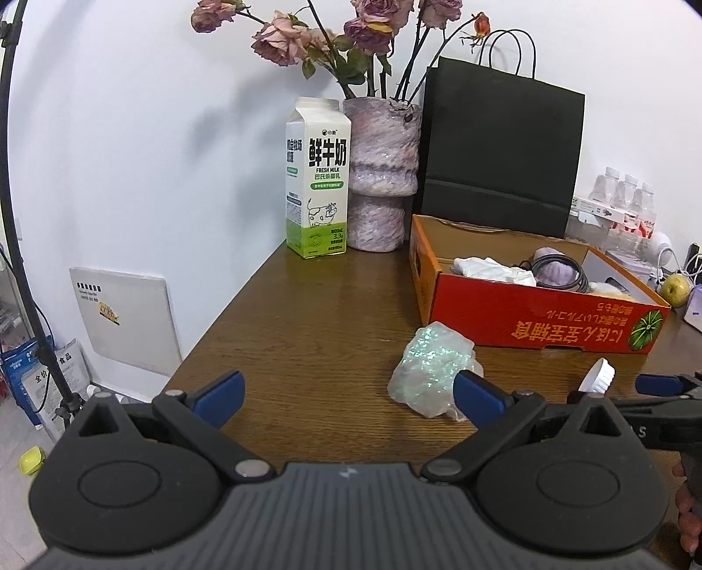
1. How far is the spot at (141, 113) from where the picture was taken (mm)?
It's 545 millimetres away.
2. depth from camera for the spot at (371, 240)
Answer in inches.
It's 20.0 inches away.
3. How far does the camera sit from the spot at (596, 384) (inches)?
I'd estimate 8.1 inches.
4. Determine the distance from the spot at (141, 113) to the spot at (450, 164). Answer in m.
Approximately 0.661 metres.
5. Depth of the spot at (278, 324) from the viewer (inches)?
The depth is 12.5 inches.
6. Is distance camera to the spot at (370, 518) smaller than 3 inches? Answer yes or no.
yes
